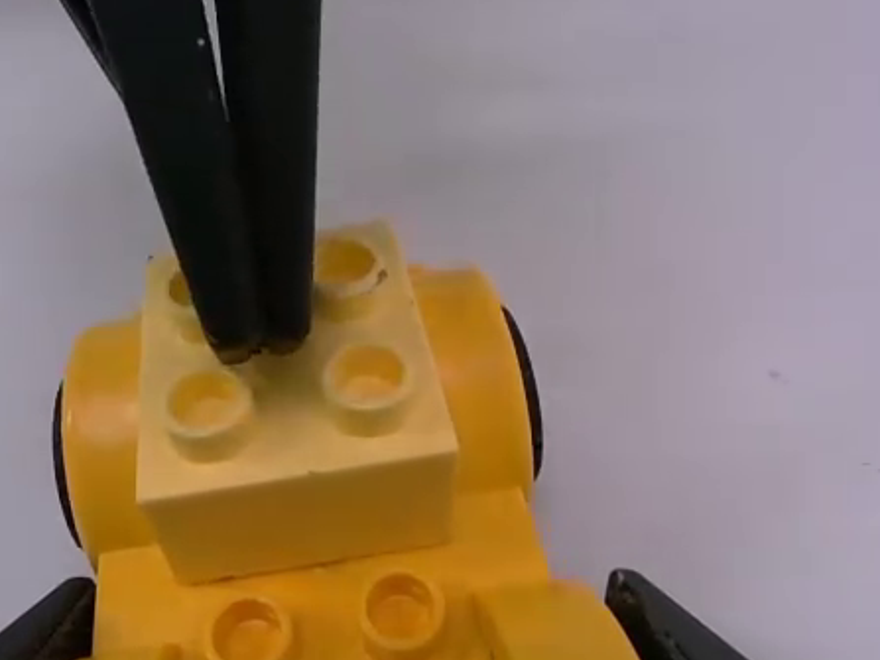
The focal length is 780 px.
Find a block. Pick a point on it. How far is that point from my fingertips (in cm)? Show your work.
Where the fingertips would meet: at (350, 619), depth: about 9.5 cm
Block: at (310, 456), depth: about 7.7 cm
Ahead = object depth - fingertip depth = 7.7 - 9.5 = -1.8 cm
Right of the fingertips: about -0.4 cm
Down from the fingertips: about -2.3 cm
Straight-line distance = sqrt(ahead^2 + right^2 + down^2) = sqrt((-1.8)^2 + (-0.4)^2 + (-2.3)^2) = 2.9 cm
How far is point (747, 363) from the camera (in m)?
0.127
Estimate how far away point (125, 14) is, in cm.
6.1
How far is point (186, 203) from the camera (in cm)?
6.7
